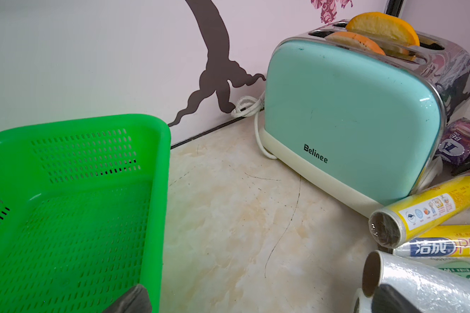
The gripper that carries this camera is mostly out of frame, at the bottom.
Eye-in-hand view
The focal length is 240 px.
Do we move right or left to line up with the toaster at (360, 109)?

right

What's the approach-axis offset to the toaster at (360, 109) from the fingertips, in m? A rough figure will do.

0.21 metres

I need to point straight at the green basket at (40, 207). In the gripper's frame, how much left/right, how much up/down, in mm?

316 millimetres left, 121 millimetres down

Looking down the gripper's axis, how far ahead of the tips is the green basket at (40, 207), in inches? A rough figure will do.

9 inches

